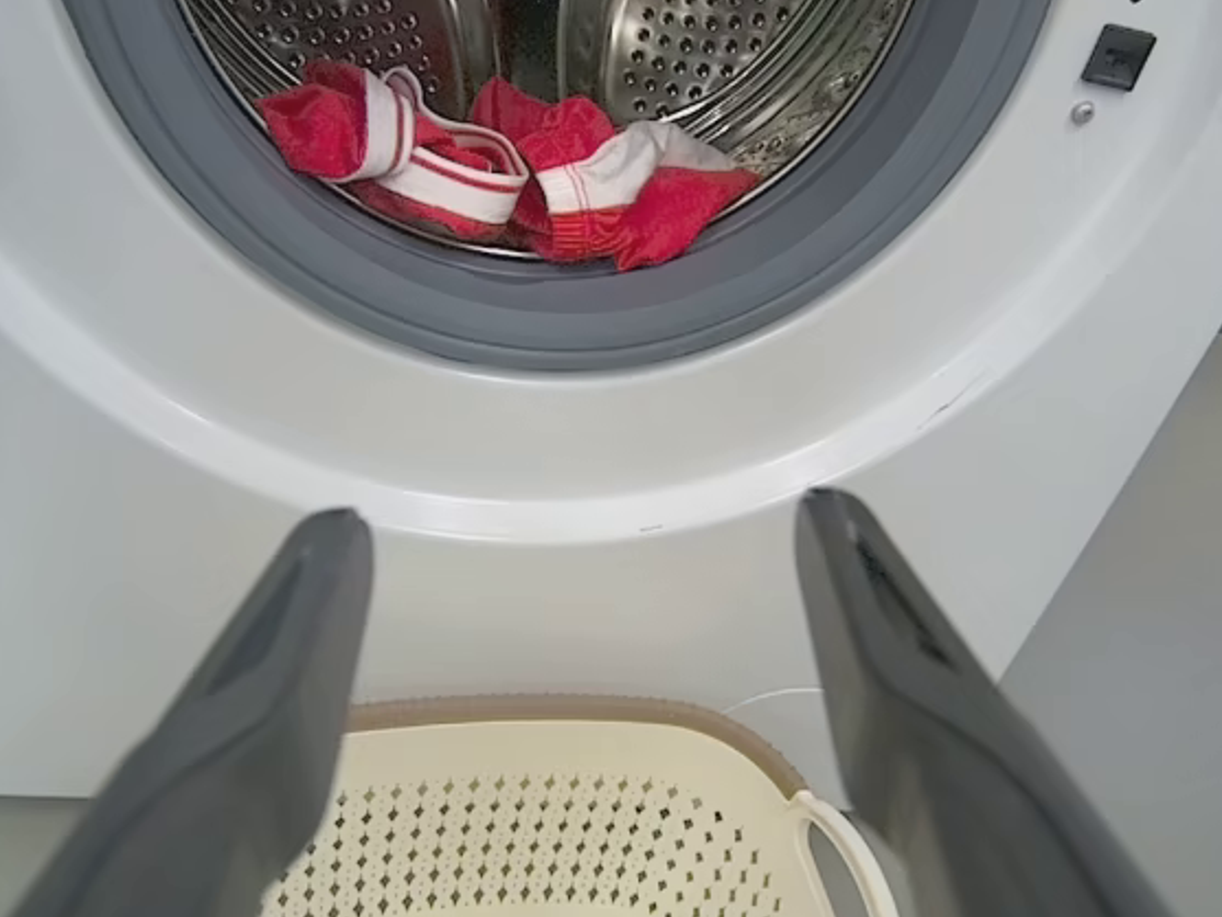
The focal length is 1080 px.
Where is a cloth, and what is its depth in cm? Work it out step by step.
Pixel: (424, 167)
Endpoints: (292, 88), (516, 206)
Size in the image = sqrt((516 - 292)^2 + (206 - 88)^2) = 253 px
Real size ≈ 10.2 cm
Depth = focal length * real size / size in the image = 1080 * 10.2 / 253 = 43.5 cm
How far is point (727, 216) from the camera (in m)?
0.448
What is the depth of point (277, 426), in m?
0.419
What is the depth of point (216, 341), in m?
0.395
